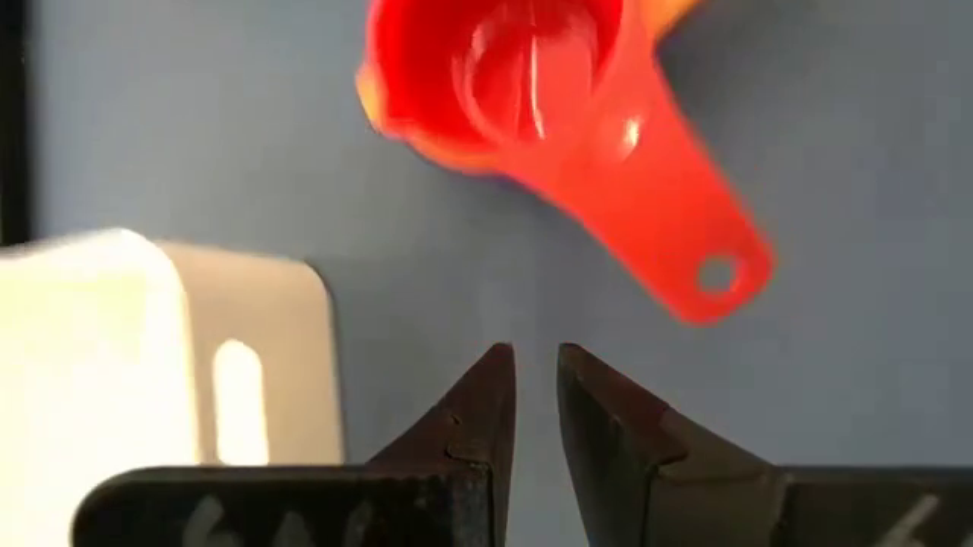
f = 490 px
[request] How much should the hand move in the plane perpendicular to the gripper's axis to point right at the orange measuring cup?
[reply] left 0.1 inches and up 2.4 inches
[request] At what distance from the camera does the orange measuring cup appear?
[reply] 6.8 inches
